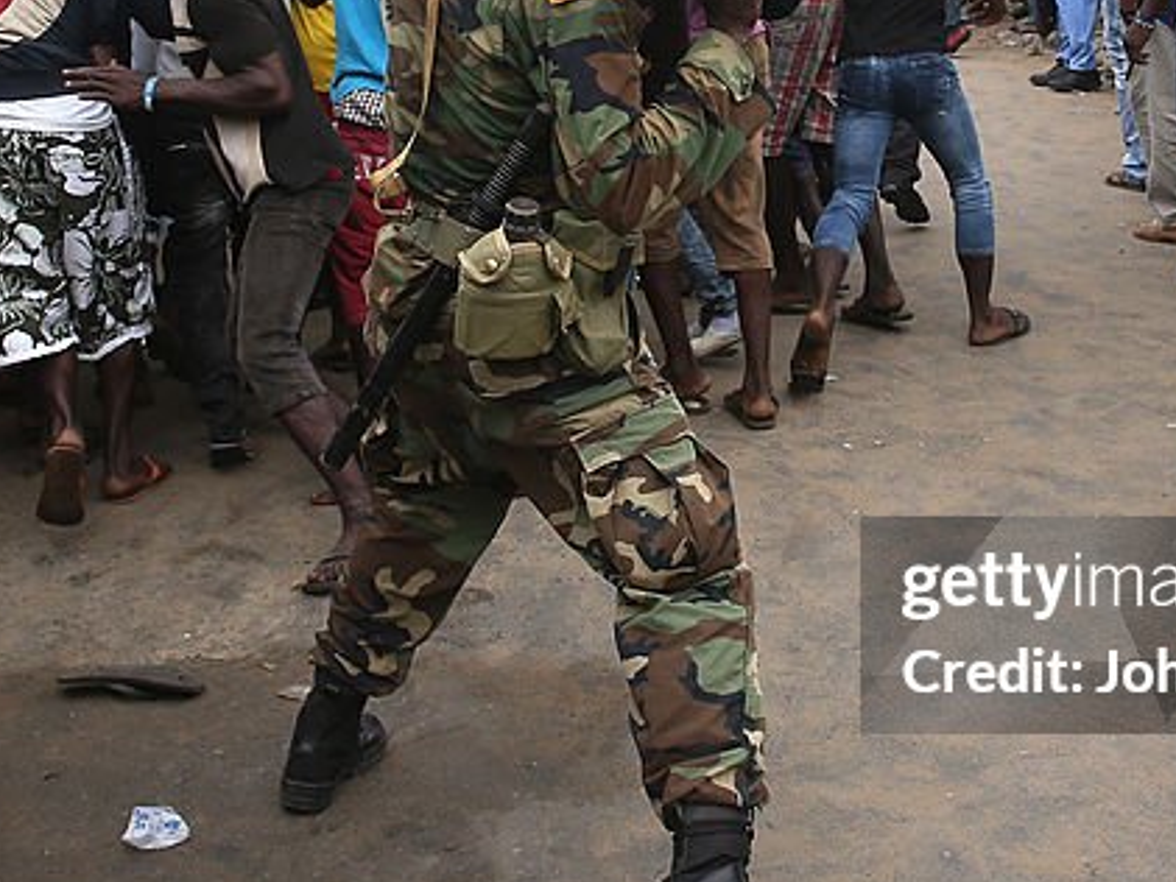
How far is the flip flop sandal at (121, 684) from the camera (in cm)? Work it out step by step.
Edge pixels: (54, 682), (204, 686)
Physical size: about 31.7 cm
Size in the image = sqrt((204 - 54)^2 + (686 - 682)^2) = 150 px
Focal length: about 1940 px
Distance from the camera = focal length * physical size / size in the image = 1940 * 31.7 / 150 = 410.0 cm
